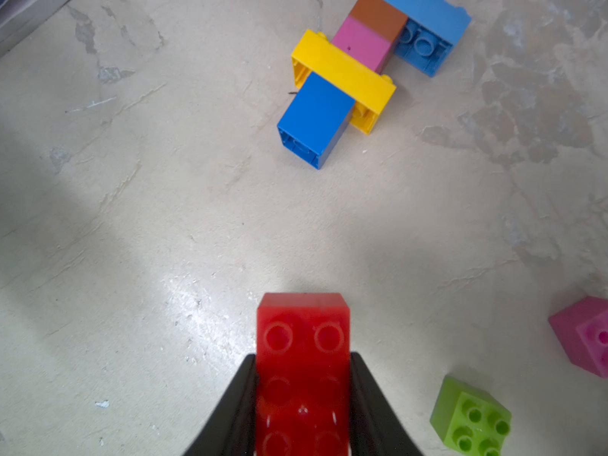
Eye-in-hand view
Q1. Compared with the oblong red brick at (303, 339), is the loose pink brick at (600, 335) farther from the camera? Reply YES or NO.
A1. YES.

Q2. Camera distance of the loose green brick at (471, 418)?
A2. From the viewpoint of this photo, the loose green brick at (471, 418) is 6.1 inches away.

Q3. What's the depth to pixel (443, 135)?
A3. Looking through the camera, pixel (443, 135) is about 7.2 inches away.

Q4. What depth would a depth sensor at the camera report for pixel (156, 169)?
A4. Along the camera's viewing axis, pixel (156, 169) is 7.4 inches out.

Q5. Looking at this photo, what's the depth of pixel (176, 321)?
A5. From the viewpoint of this photo, pixel (176, 321) is 7.1 inches away.

